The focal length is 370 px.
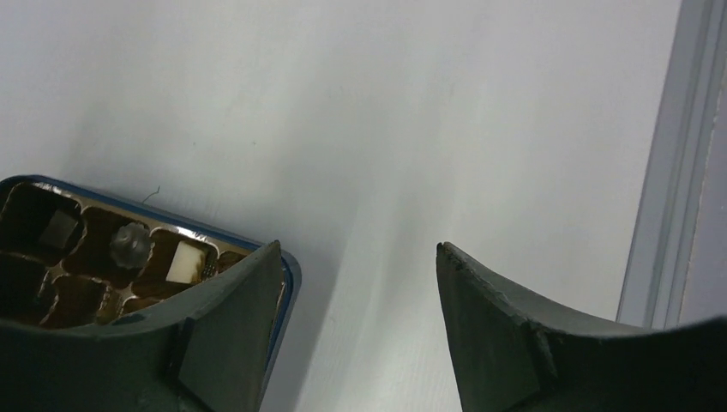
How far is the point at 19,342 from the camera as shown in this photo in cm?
3.9

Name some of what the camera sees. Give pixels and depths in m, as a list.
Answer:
- metal rail (669,171): 0.314 m

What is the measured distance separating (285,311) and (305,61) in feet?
0.627

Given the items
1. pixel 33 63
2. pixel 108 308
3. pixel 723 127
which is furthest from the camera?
pixel 723 127

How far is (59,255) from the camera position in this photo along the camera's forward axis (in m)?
0.235

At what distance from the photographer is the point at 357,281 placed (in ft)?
0.900

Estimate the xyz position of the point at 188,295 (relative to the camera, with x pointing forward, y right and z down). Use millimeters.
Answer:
(91, -43, 22)

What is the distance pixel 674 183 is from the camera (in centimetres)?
31.7

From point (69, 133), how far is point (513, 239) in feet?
1.131

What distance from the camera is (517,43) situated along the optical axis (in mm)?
304

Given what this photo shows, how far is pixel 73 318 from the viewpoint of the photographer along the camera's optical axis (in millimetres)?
238

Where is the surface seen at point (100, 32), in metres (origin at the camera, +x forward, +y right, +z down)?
(0.285, -0.203, -0.136)

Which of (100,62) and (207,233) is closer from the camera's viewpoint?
(207,233)

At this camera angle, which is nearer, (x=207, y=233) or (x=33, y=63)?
(x=207, y=233)

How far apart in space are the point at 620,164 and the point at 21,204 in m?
0.423

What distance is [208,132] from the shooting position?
281 millimetres

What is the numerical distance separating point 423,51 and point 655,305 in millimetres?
284

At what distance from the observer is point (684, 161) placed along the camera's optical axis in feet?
1.055
